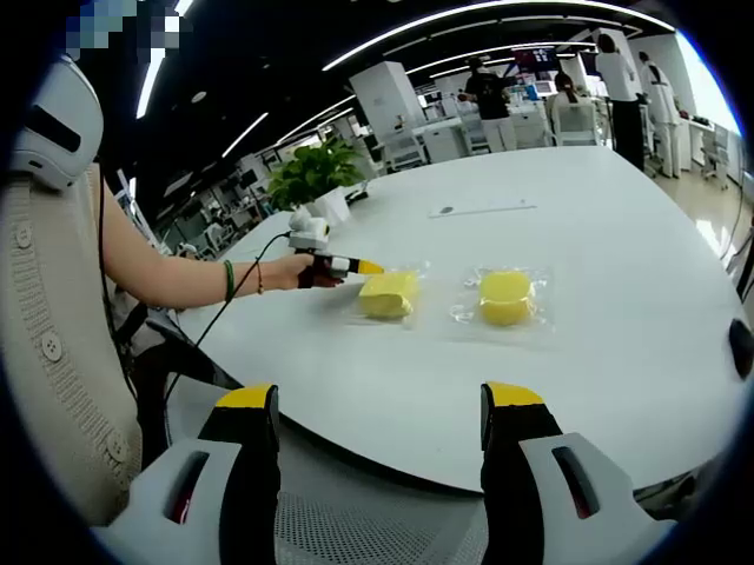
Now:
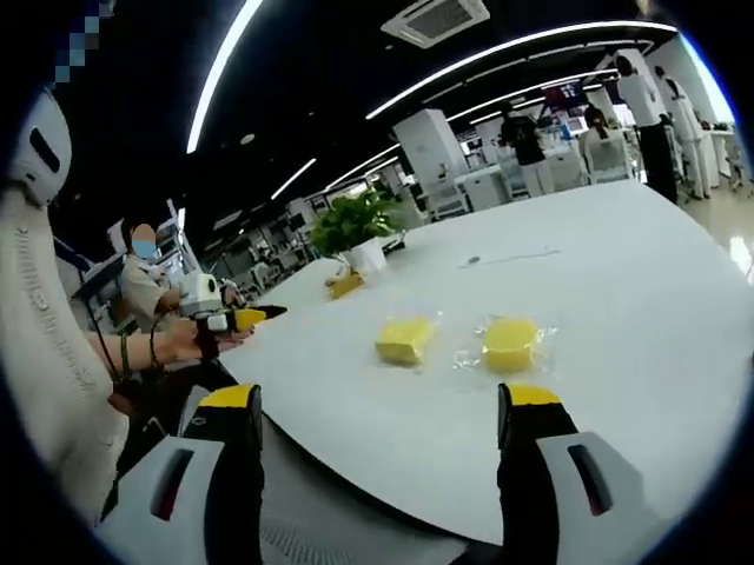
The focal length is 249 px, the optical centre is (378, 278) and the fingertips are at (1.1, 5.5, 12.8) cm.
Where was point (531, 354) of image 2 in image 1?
[529, 307]
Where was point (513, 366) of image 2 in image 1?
[511, 319]
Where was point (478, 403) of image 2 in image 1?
[478, 354]
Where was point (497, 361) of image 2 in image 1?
[494, 314]
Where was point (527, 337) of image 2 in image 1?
[522, 290]
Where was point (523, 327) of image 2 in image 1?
[517, 280]
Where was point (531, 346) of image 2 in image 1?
[528, 299]
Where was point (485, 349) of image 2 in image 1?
[483, 301]
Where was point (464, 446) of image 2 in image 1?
[468, 403]
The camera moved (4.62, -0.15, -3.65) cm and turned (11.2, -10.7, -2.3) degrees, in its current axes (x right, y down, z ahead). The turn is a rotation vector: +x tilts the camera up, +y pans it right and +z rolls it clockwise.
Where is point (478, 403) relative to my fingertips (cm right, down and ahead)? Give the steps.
Same point in image 1: (478, 354)
Lens distortion: large, but it has little effect on this depth
With the camera's turn undone = (478, 354) rotated by (-11.2, 10.7, 2.3) degrees = (545, 429)
Shift in x = 545 − 478 = 67 px
Pixels from centre = 545 − 378 = 167 px
Depth = (focal length × move right − pixels from centre × move ahead) ÷ shift = (249 × 4.62 − 167 × (-3.65)) ÷ 67 = (1150.38 − (-609.55)) ÷ 67 = 1759.93 ÷ 67 = 26.3 cm
Right of the camera ≈ 12.4 cm
Down from the camera ≈ 15.4 cm
From the fingertips = (right, down, depth) − fingertips = (12.4, 15.4, 26.3) − (1.1, 5.5, 12.8) = (11.3, 9.9, 13.5) cm
Between the fingers? no
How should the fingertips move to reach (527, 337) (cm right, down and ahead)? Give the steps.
Same point in image 1: (522, 290)
Lens distortion: large, but it has little effect on this depth
With the camera's turn undone = (522, 290) rotated by (-11.2, 10.7, 2.3) degrees = (598, 354)
Shift in x = 598 − 527 = 71 px
Pixels from centre = 598 − 378 = 220 px
Depth = (focal length × move right − pixels from centre × move ahead) ÷ shift = (249 × 4.62 − 220 × (-3.65)) ÷ 71 = (1150.38 − (-803)) ÷ 71 = 1953.38 ÷ 71 = 27.5 cm
Right of the camera ≈ 19.2 cm
Down from the camera ≈ 7.6 cm
From the fingertips = (right, down, depth) − fingertips = (19.2, 7.6, 27.5) − (1.1, 5.5, 12.8) = (18.1, 2.1, 14.7) cm
Between the fingers? no
